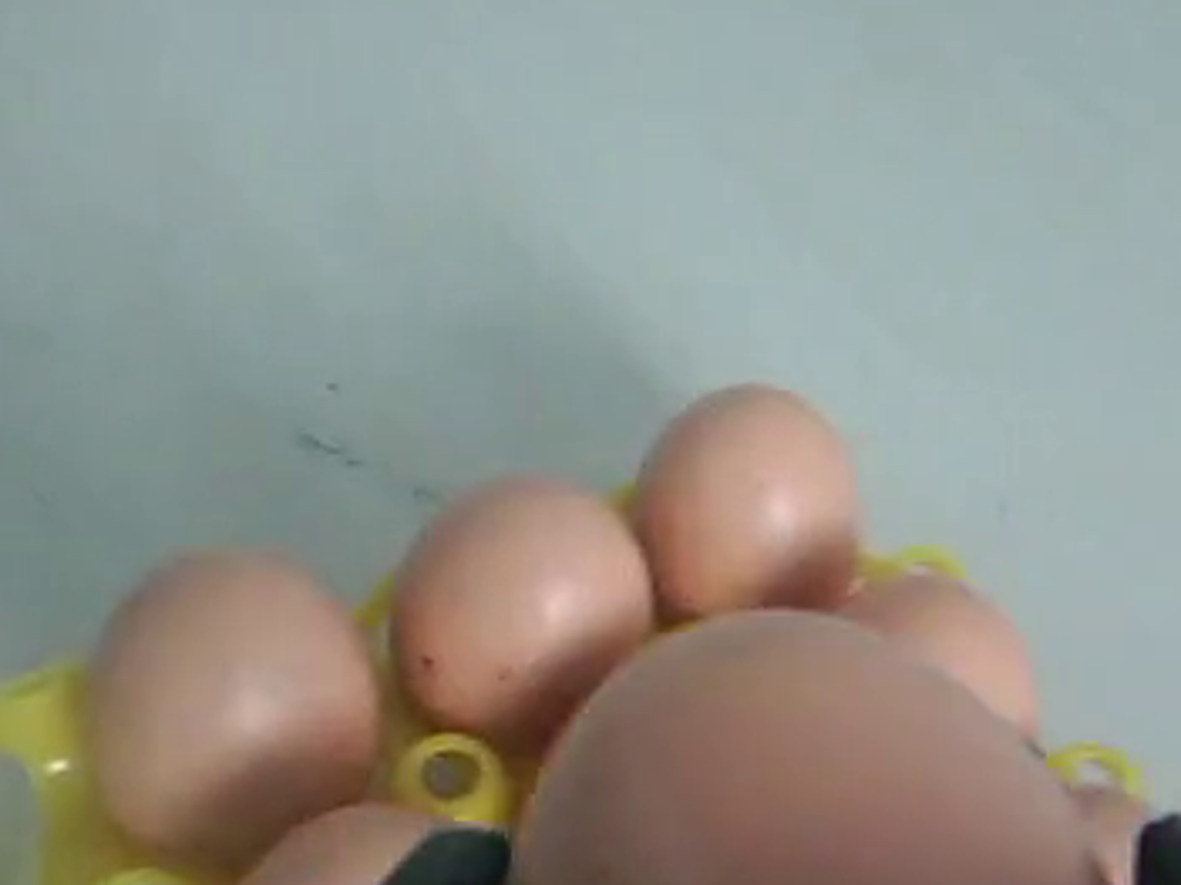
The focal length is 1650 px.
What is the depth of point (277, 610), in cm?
23.9
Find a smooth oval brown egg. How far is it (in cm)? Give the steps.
Pixel: (523, 593)
Endpoints: (417, 702), (610, 509)
Span in pixels = sqrt((610 - 417)^2 + (702 - 509)^2) = 273 px
Real span ≈ 4.2 cm
Distance = focal length * real span / span in pixels = 1650 * 4.2 / 273 = 25.4 cm
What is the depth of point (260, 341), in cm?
37.2
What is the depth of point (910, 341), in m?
0.408
